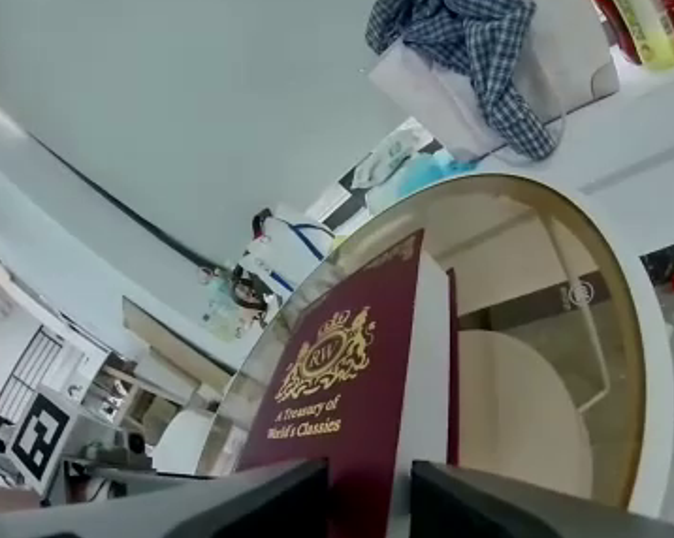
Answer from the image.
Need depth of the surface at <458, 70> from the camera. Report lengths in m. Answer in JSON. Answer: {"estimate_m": 0.37}
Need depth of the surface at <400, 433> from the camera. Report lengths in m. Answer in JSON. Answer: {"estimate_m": 0.09}
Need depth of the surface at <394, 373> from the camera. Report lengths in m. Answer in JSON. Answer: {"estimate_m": 0.11}
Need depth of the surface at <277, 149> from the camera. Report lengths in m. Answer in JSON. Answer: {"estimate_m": 0.78}
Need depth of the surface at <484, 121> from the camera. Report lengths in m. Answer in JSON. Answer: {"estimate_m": 0.39}
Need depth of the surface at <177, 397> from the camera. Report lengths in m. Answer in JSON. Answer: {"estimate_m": 2.15}
